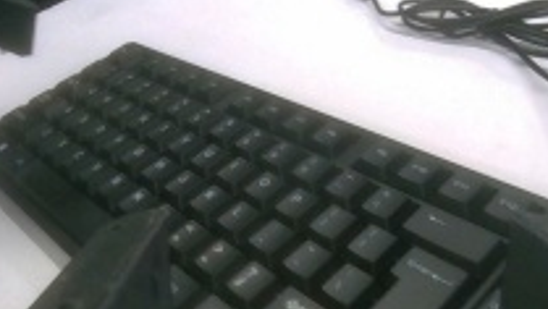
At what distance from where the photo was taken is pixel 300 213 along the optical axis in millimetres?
219

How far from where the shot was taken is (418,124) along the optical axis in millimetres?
287

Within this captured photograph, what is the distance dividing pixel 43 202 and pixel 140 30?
0.730ft

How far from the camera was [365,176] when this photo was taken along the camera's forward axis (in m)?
0.237

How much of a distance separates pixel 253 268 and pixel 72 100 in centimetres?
19.2

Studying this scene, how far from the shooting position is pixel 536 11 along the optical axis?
0.316 metres

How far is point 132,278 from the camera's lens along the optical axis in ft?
0.260

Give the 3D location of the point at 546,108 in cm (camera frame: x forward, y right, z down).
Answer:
(27.6, 13.2, -2.2)

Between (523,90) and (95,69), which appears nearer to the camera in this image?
(523,90)

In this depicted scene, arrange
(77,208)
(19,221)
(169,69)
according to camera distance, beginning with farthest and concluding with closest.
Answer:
(169,69) > (19,221) > (77,208)

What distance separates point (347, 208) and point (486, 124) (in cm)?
10.0

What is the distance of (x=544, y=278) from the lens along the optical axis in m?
0.085

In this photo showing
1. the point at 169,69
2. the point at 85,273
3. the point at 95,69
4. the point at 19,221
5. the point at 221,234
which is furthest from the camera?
the point at 95,69

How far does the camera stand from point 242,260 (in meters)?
0.209

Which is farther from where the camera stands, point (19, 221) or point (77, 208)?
point (19, 221)

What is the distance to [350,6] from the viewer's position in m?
0.413

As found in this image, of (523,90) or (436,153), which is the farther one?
(523,90)

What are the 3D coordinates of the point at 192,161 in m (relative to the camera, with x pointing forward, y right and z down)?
(0.262, -0.037, 0.003)

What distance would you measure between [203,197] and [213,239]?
0.024 m

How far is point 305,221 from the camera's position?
0.219 meters

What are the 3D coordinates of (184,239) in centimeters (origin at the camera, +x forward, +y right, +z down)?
(22.2, -3.5, 3.4)

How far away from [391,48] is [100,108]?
0.175 m

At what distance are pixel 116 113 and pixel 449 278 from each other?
0.664 ft
